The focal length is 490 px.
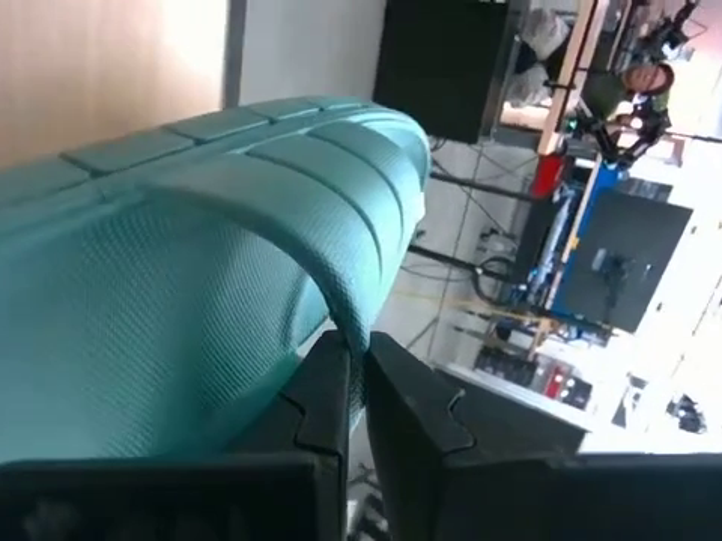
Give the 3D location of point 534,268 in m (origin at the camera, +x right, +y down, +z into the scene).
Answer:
(0.926, -0.013, 2.723)

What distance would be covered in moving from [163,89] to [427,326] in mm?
4374

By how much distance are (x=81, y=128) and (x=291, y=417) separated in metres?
0.126

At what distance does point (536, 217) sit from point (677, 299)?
2.388 m

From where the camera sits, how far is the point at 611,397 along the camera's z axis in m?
4.908

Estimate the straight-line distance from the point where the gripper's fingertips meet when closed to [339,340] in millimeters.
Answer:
12

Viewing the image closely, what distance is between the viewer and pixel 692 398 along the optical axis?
14.863 ft

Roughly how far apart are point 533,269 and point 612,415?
9.887 ft

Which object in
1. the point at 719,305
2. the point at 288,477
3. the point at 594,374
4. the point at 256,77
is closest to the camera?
the point at 288,477

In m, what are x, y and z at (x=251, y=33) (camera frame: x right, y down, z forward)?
(-0.347, -0.751, 1.518)

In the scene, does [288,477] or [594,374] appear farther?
[594,374]

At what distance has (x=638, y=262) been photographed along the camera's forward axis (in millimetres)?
2546

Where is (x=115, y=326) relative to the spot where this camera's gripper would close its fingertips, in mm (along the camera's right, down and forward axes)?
(-74, -1, 30)

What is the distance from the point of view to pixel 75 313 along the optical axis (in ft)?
0.416

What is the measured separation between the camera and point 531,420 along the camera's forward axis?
495.8cm

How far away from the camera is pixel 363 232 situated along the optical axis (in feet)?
0.374

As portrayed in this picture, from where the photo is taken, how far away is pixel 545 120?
250.8cm

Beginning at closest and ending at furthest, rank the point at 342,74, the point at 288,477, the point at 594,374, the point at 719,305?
the point at 288,477, the point at 342,74, the point at 719,305, the point at 594,374

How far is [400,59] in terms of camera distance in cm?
223.6

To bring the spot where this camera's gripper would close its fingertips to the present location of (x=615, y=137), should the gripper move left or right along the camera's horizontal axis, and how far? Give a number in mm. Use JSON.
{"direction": "right", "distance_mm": 1368}

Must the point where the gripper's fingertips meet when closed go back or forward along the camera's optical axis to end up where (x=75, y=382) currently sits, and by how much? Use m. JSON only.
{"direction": "forward", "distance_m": 0.026}

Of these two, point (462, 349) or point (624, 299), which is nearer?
point (624, 299)

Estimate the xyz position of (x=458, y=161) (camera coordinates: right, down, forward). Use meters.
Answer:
(0.601, -0.686, 3.138)

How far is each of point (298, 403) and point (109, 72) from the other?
13.0 centimetres

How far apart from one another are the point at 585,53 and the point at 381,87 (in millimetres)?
976

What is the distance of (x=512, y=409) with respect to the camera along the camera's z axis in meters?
5.046

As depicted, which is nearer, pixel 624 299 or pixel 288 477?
pixel 288 477
